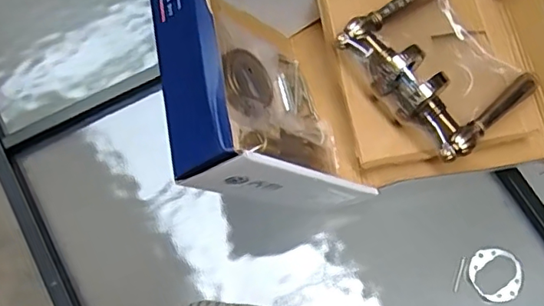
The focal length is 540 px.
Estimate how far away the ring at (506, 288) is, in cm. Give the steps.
Opposite edges: (466, 275), (523, 275)
Actual size ≈ 4.8 cm
Apparent size = 523 − 466 = 57 px
Depth = focal length × actual size ÷ apparent size = 540 × 4.8 ÷ 57 = 45.5 cm
